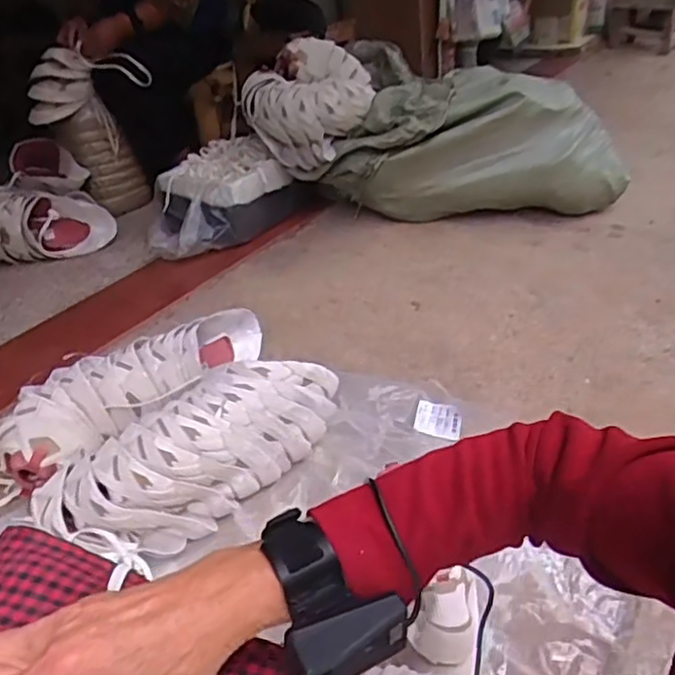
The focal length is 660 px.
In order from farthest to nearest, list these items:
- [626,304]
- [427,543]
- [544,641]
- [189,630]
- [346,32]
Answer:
1. [346,32]
2. [626,304]
3. [544,641]
4. [427,543]
5. [189,630]

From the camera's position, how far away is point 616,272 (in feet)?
5.064

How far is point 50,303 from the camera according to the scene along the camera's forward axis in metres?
1.512

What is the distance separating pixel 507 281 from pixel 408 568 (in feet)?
3.966

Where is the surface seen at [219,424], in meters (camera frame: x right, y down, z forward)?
(-0.175, 0.129, 0.974)

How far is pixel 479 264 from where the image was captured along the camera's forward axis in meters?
1.564

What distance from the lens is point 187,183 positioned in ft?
5.267

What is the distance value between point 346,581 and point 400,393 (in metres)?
0.782

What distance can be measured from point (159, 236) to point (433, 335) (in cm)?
74.1

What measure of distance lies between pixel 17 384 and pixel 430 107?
1.121 meters

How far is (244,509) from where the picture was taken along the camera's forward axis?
3.215ft

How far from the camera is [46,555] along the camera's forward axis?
441 mm

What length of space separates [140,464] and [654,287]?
119.4 cm

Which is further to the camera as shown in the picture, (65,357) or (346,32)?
(346,32)

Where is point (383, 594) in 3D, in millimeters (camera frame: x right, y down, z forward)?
(26, 147, 376)

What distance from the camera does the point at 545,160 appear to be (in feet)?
5.476

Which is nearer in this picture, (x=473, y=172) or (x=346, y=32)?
(x=473, y=172)

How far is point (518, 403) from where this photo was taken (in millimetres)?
1196

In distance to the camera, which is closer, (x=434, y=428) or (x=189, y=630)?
(x=189, y=630)

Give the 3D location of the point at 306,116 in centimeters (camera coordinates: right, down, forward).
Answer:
(-7.4, -53.5, 159.6)

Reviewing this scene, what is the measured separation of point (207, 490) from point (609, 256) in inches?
45.27

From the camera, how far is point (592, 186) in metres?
1.751

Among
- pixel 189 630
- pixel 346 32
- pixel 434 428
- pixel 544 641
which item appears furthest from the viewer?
pixel 346 32
